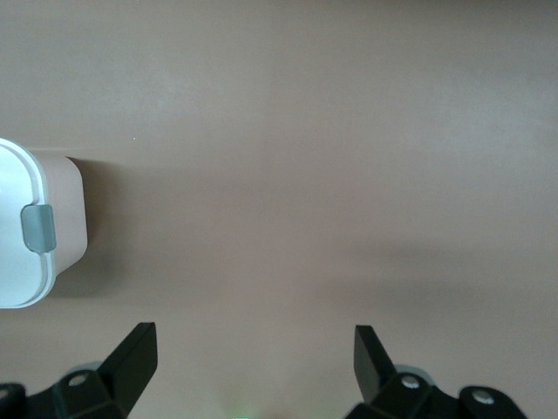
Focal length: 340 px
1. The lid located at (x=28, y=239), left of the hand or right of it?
Easy: left.
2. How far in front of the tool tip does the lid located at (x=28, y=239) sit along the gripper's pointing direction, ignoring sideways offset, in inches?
11.0 in.
